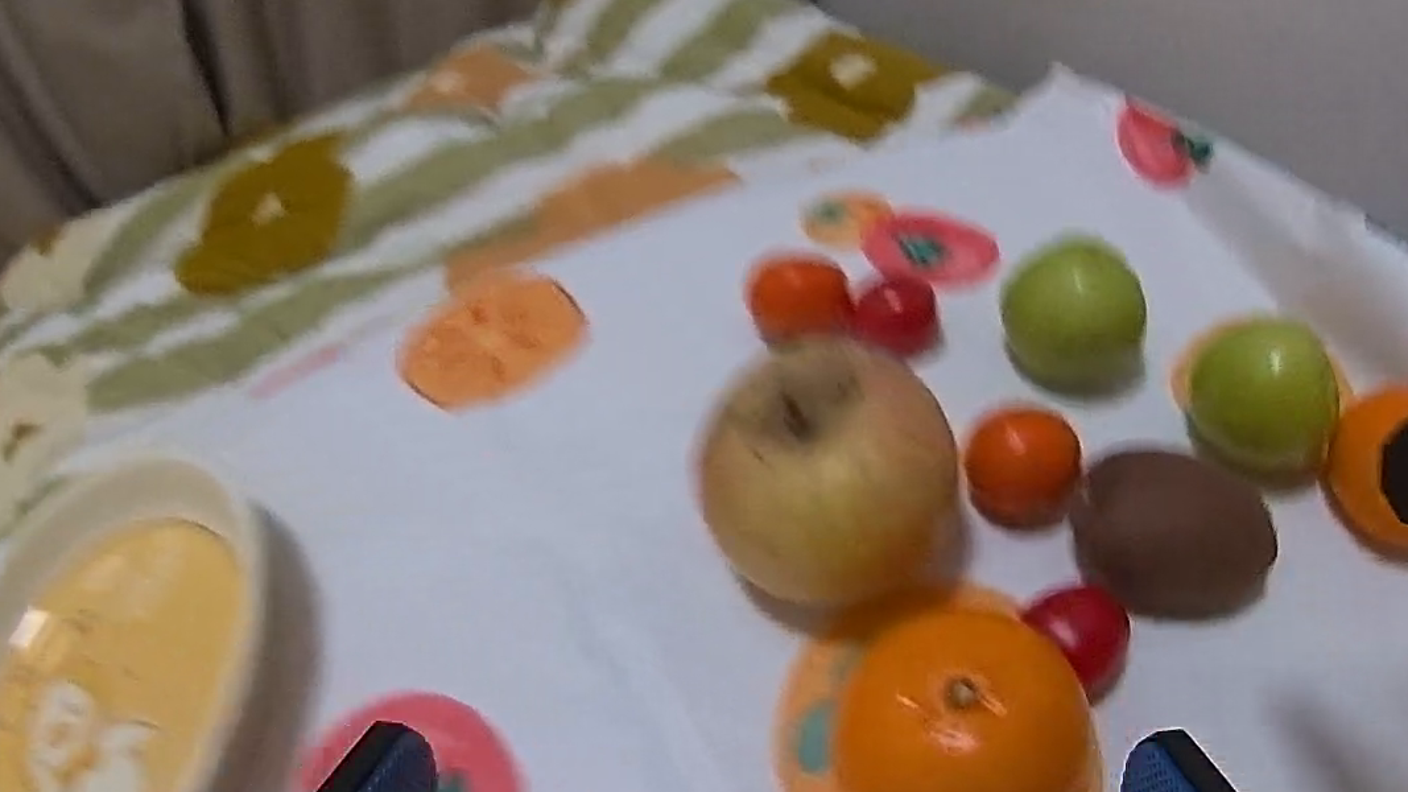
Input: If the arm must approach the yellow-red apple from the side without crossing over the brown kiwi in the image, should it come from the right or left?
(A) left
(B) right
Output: (A) left
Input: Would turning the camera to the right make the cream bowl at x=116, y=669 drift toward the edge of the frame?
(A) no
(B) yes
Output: (B) yes
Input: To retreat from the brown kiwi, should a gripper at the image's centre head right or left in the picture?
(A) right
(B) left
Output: (B) left
